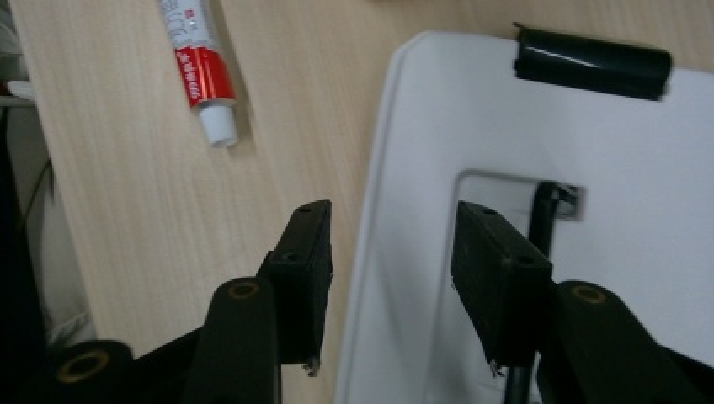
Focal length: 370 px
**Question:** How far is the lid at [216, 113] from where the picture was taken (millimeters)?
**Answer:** 169 mm

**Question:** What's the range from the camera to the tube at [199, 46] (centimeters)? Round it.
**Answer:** 17 cm

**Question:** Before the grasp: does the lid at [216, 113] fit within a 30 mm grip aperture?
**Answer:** yep

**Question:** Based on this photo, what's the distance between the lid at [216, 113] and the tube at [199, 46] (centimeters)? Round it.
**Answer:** 3 cm

